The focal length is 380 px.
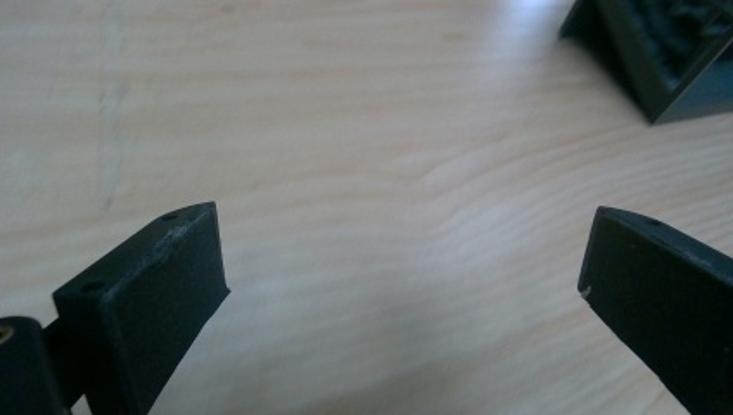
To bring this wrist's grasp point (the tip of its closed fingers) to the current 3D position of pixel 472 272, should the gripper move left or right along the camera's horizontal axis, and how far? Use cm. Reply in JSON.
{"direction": "right", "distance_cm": 3.1}

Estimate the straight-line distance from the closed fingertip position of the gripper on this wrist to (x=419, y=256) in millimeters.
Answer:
34

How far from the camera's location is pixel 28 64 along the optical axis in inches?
7.00

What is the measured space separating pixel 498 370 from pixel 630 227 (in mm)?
70

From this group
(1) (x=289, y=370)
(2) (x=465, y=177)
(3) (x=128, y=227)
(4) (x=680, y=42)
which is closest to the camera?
(1) (x=289, y=370)

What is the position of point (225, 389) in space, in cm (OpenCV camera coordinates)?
(-4.2, 5.4, 11.0)

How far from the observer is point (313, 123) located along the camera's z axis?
18.0 cm

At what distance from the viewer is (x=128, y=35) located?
0.662ft

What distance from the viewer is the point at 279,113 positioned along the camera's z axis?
0.181 metres

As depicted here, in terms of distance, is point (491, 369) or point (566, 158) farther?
point (566, 158)

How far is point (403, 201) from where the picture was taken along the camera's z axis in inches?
6.24

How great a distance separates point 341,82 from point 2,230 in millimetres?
153

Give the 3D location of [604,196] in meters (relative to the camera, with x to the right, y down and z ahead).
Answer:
(0.111, -0.005, 0.175)

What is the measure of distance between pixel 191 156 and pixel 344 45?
0.115 metres

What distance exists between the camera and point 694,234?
0.168m

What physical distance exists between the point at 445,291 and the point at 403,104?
103 millimetres

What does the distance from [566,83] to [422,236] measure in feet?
0.498

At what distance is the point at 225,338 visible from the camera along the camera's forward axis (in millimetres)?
118

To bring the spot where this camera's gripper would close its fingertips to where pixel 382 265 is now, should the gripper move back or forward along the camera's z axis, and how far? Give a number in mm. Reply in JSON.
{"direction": "forward", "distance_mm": 27}

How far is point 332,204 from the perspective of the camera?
0.503 feet

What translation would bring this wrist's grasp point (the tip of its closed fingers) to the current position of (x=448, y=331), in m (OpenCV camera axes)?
(0.019, 0.035, 0.016)

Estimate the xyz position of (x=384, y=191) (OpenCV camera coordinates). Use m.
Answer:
(0.008, -0.007, 0.161)

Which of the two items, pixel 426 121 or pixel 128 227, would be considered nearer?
pixel 128 227

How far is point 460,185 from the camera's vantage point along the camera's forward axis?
168 millimetres

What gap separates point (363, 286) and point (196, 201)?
2.87 inches

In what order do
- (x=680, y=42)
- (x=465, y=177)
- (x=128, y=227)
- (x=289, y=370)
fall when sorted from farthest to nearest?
1. (x=680, y=42)
2. (x=465, y=177)
3. (x=128, y=227)
4. (x=289, y=370)

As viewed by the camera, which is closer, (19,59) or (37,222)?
(37,222)
